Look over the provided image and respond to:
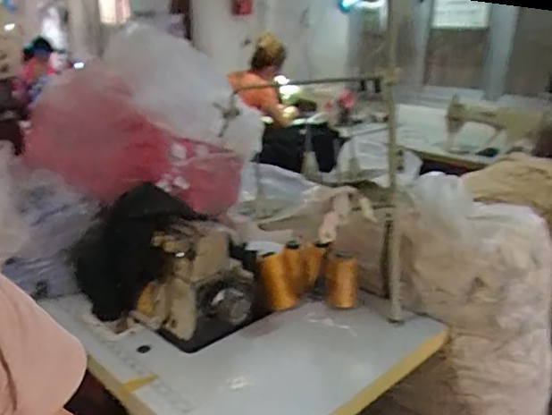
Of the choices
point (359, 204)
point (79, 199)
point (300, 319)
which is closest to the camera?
point (359, 204)

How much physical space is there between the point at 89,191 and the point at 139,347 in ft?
1.721

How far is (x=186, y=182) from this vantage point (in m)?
1.197

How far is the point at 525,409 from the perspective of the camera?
1.043m

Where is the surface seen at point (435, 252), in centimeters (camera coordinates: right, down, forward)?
(29.3, 8.3, 93.5)

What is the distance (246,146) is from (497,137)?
1902 mm

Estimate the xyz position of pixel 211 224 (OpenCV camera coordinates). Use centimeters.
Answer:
(-12.6, 3.2, 98.7)

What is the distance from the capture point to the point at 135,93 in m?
1.224

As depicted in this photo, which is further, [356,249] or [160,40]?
[160,40]

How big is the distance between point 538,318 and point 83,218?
97.8cm

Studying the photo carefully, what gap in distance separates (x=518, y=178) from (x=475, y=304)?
1040 mm

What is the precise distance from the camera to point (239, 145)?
1205 millimetres

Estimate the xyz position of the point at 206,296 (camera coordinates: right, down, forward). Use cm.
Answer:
(-12.7, 16.3, 93.3)

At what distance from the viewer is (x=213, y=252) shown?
96.4 centimetres

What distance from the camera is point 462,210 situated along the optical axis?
42.41 inches

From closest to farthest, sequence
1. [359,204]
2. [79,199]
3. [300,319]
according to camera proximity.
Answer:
[359,204], [300,319], [79,199]

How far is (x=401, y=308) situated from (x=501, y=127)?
1.810m

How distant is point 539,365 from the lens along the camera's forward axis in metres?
1.008

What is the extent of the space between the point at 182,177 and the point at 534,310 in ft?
2.601

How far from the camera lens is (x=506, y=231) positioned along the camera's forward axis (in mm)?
947

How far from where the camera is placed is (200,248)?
91.9cm

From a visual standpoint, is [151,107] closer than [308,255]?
No

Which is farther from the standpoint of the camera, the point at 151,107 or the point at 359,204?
the point at 151,107
